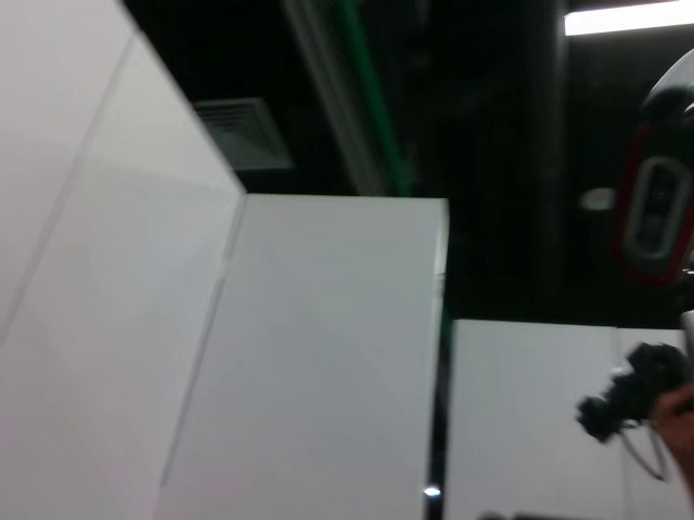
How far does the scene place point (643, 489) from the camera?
139.8cm

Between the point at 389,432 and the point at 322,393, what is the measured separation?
0.431 ft

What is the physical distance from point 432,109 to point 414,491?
121.30 inches

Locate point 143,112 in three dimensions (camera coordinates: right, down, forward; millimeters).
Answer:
(-301, -232, 1020)

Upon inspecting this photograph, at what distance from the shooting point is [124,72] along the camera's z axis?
0.97 meters

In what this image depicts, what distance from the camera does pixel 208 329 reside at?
1.21 m

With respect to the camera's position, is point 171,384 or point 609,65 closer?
point 171,384

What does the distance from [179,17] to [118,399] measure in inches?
102.70

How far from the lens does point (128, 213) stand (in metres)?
0.98

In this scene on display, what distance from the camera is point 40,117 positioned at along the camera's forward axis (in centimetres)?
80.3

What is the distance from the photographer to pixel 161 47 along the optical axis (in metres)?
3.31

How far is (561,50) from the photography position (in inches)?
132.29

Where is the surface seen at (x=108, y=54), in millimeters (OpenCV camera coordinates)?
(-323, -293, 935)

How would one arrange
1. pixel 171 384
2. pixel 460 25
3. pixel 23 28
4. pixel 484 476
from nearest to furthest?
1. pixel 23 28
2. pixel 171 384
3. pixel 484 476
4. pixel 460 25

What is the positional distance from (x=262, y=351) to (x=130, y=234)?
1.055 ft

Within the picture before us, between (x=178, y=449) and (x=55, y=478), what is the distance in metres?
0.29

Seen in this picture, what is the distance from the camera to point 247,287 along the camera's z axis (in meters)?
1.24

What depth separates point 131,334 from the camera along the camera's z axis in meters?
0.98

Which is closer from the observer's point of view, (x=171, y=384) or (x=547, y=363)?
(x=171, y=384)

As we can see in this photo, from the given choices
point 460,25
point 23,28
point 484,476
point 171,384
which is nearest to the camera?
point 23,28

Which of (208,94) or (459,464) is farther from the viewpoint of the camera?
(208,94)

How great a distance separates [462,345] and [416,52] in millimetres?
2183

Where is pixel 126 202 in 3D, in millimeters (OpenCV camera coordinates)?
(-313, -90, 974)
